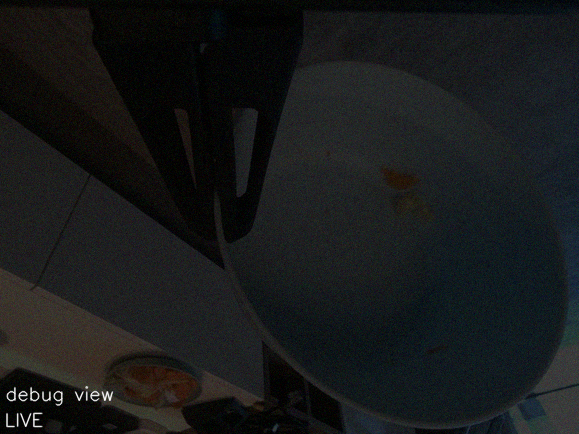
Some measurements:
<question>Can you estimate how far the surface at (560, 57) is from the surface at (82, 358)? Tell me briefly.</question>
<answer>About 1.132 m.</answer>
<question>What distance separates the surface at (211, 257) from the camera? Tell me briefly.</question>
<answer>That's 1.163 m.</answer>
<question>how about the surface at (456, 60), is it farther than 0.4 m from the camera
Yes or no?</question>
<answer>yes</answer>
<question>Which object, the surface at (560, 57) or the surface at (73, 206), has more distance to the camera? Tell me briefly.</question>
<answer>The surface at (560, 57) is the more distant one.</answer>
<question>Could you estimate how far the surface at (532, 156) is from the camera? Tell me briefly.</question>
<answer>Roughly 1.007 m from the viewpoint.</answer>
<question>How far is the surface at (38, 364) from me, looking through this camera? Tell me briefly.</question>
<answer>Looks like 0.731 m.</answer>
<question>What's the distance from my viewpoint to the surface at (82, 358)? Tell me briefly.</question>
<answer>Depth: 0.726 m.</answer>
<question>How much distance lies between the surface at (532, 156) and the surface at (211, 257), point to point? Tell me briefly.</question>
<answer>approx 0.883 m</answer>
